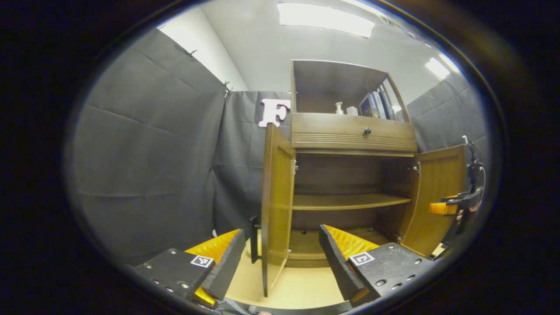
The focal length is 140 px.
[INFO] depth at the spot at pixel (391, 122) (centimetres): 46.6
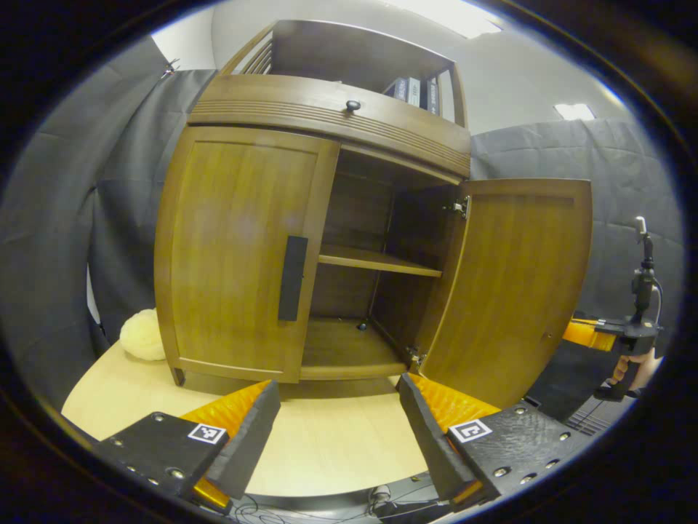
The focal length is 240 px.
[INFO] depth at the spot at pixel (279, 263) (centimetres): 37.2
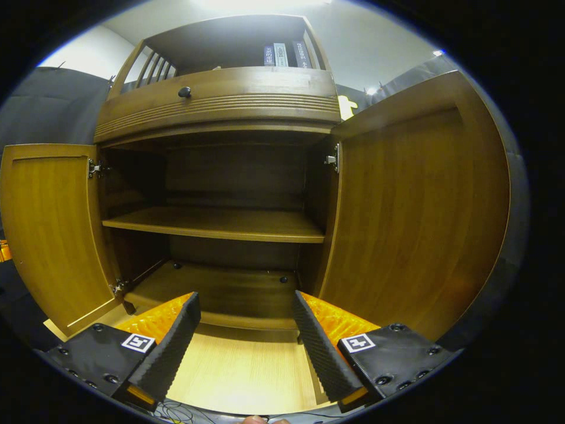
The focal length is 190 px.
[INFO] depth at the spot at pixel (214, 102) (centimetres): 26.8
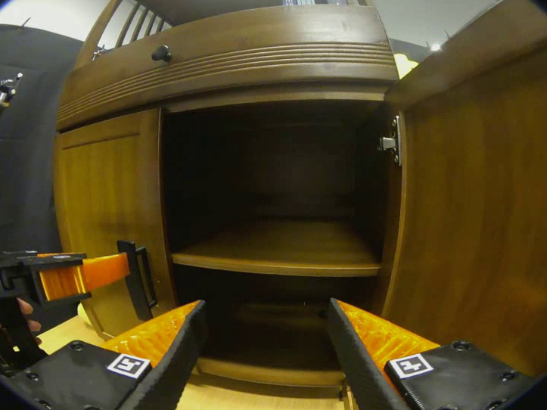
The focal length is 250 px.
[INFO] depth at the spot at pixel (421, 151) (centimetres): 16.3
